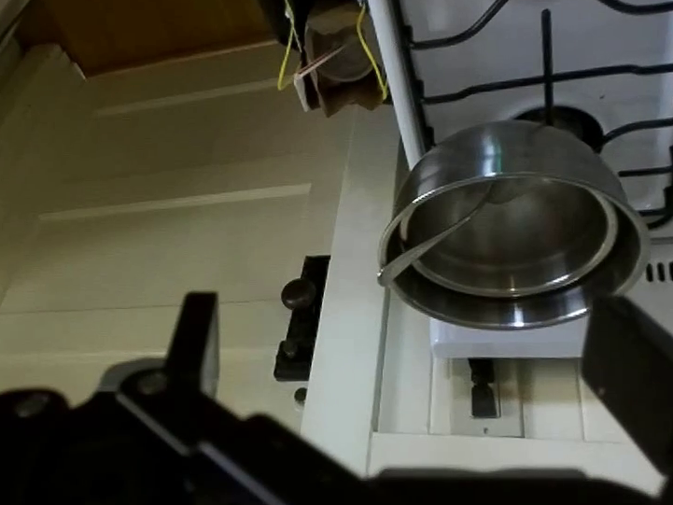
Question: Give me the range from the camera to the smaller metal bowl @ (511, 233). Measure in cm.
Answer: 65.9 centimetres

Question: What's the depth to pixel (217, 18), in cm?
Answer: 157.7 centimetres

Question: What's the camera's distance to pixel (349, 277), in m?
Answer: 0.946 metres

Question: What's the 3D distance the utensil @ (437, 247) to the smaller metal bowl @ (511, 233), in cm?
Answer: 7.1 centimetres

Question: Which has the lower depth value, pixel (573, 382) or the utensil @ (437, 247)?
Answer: The utensil @ (437, 247)

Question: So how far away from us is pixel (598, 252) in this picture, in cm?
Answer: 60.7 centimetres

